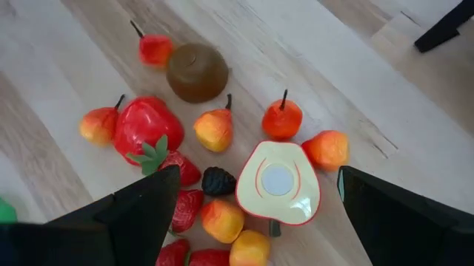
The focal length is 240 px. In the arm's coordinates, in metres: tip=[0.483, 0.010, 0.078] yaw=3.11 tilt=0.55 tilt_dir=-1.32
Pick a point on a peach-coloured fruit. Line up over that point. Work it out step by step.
Peach-coloured fruit: at (223, 217)
Going straight down, the gripper lands at: (267, 175)
Offset right in the image ≈ -0.031 m
Offset up in the image ≈ -0.030 m
Image right, in the arm's axes = (cos(yaw), sin(yaw)) = (cos(3.11), sin(3.11)) = (-1.000, 0.032)
Image up, in the arm's axes = (-sin(yaw), cos(yaw)) = (-0.032, -1.000)
Move = offset right × image right + offset up × image up = -0.031 × (-1.000, 0.032) + (-0.030) × (-0.032, -1.000) = (0.032, 0.029) m
New position = tip + move = (0.483, 0.010) + (0.032, 0.029) = (0.515, 0.039) m
Distance to move = √(0.032² + 0.029²) = 0.043 m
Lined up before the move (within 0.02 m)? 0.043 ≥ 0.02, so no
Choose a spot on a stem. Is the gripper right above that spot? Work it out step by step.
Stem: at (282, 106)
Going straight down, the gripper lands at: (267, 175)
Offset right in the image ≈ 0.012 m
Offset up in the image ≈ 0.045 m
Image right, in the arm's axes = (cos(yaw), sin(yaw)) = (cos(3.11), sin(3.11)) = (-1.000, 0.032)
Image up, in the arm's axes = (-sin(yaw), cos(yaw)) = (-0.032, -1.000)
Move = offset right × image right + offset up × image up = 0.012 × (-1.000, 0.032) + 0.045 × (-0.032, -1.000) = (-0.013, -0.045) m
New position = tip + move = (0.483, 0.010) + (-0.013, -0.045) = (0.470, -0.035) m
Distance to move = √((-0.013)² + (-0.045)²) = 0.047 m
Lined up (within 0.02 m)? 0.047 ≥ 0.02, so no
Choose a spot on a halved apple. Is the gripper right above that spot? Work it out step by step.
Halved apple: at (277, 191)
Going straight down, the gripper lands at: (267, 175)
Offset right in the image ≈ 0.007 m
Offset up in the image ≈ -0.011 m
Image right, in the arm's axes = (cos(yaw), sin(yaw)) = (cos(3.11), sin(3.11)) = (-1.000, 0.032)
Image up, in the arm's axes = (-sin(yaw), cos(yaw)) = (-0.032, -1.000)
Move = offset right × image right + offset up × image up = 0.007 × (-1.000, 0.032) + (-0.011) × (-0.032, -1.000) = (-0.007, 0.011) m
New position = tip + move = (0.483, 0.010) + (-0.007, 0.011) = (0.476, 0.021) m
Distance to move = √((-0.007)² + 0.011²) = 0.013 m
Lined up (within 0.02 m)? 0.013 < 0.02, so yes
